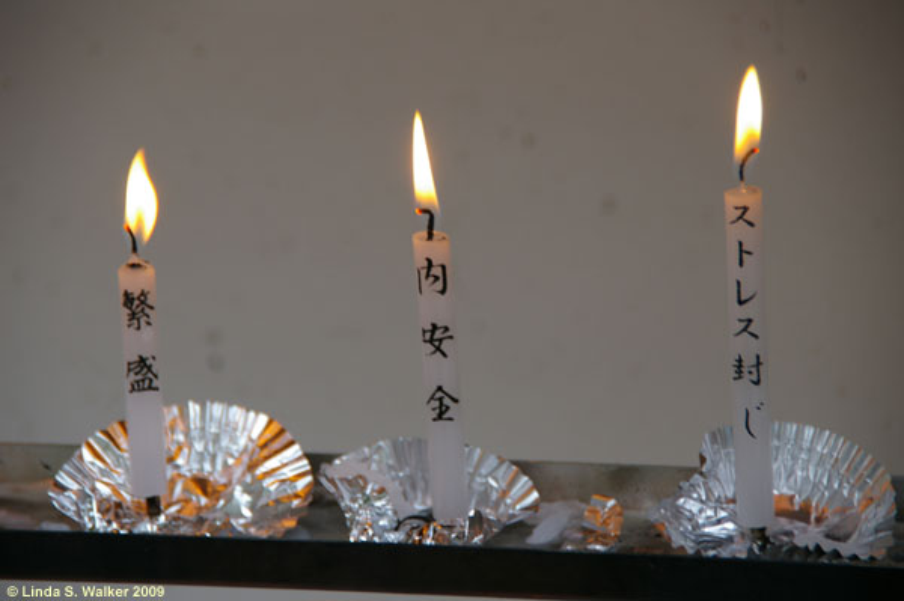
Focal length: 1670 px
I want to know how far the candle flame near (422, 169) is from the lit candle near (748, 324). Report lengths in m. Digits only.

0.102

Work out which of the lit candle near (748, 324) and the crimped aluminum foil cup near (199, 476) is closer to the camera.

lit candle

Where along the depth axis is the candle flame near (422, 169), counting from the camera (m)? Digits only.

0.477

Estimate depth: the spot at (627, 475). Report lengths in m. Digits only.

0.510

Looking at this photo, what's the depth of the spot at (448, 366) (m)? Digits only.

0.472

Estimate depth: the spot at (752, 362). Report lengths in m. Digits only.

0.459

Depth to the spot at (149, 442), please. Report lengths in m. Digits only.

0.499

